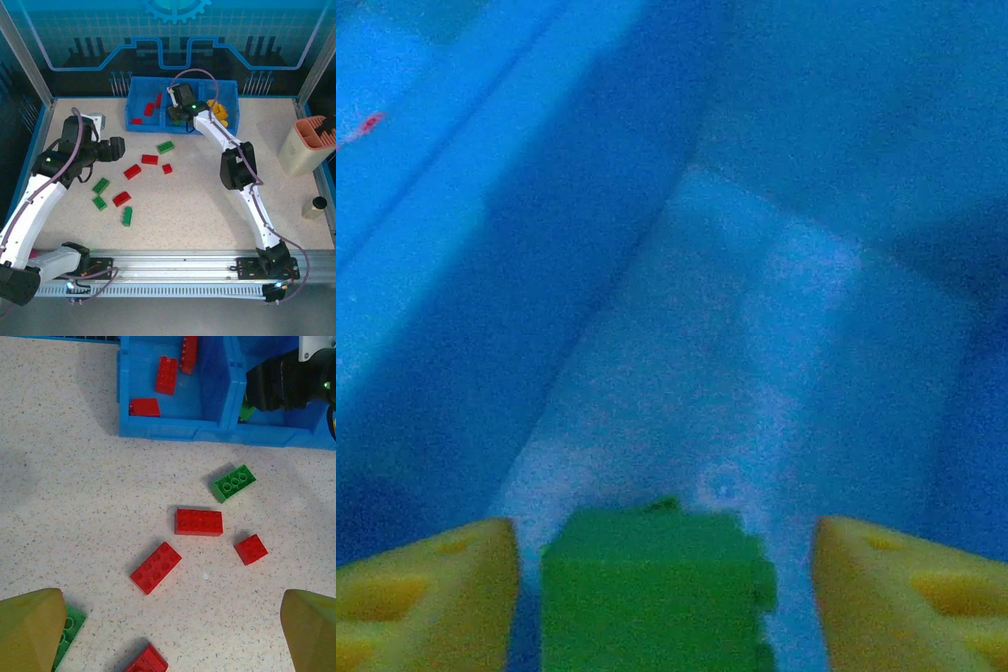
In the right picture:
Operator: To get the tool pointing straight at the green brick at <655, 602>, which way do I go and by how much (cm)?
Robot: I'd say 0.1 centimeters left and 0.7 centimeters down.
